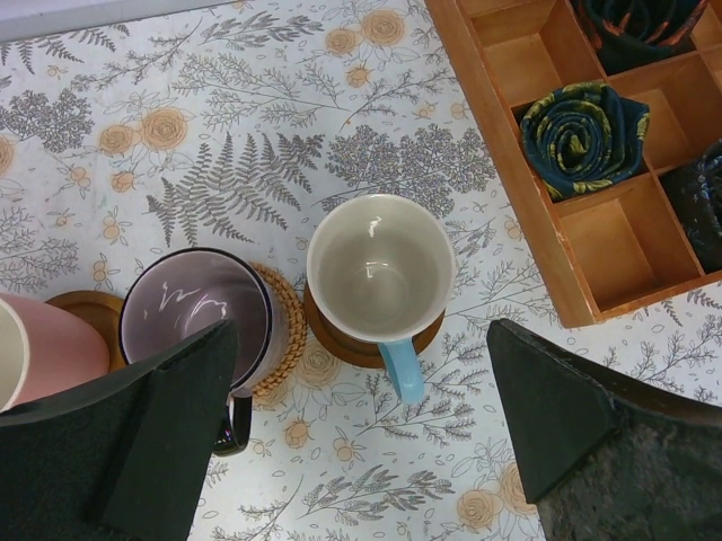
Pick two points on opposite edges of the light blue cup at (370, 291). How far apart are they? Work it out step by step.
Real size ≈ 7.5 cm
Opposite edges: (307, 274), (442, 311)
Size in the image = sqrt((442 - 307)^2 + (311 - 274)^2) = 140 px
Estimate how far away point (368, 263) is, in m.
0.34
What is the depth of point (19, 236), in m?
0.35
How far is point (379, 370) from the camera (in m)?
0.34
